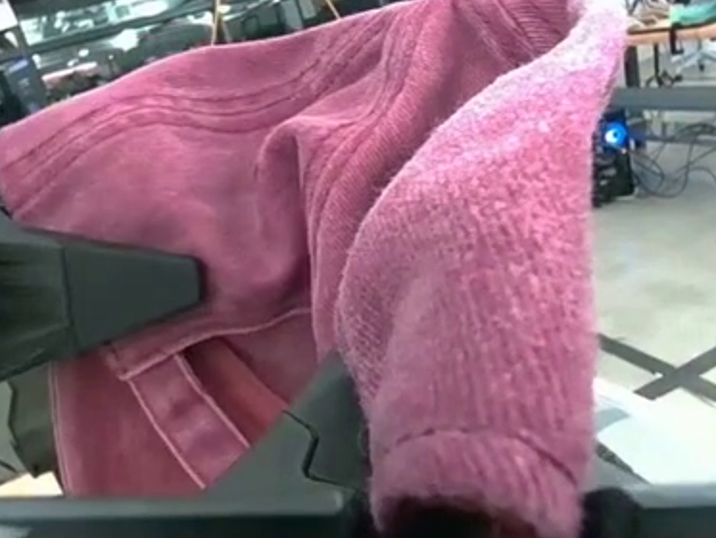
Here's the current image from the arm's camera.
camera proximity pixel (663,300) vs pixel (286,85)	Pixel (286,85)
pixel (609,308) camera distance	2544 millimeters
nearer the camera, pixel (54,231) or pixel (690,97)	Pixel (54,231)
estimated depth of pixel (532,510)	56 millimeters
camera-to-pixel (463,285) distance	71 millimeters
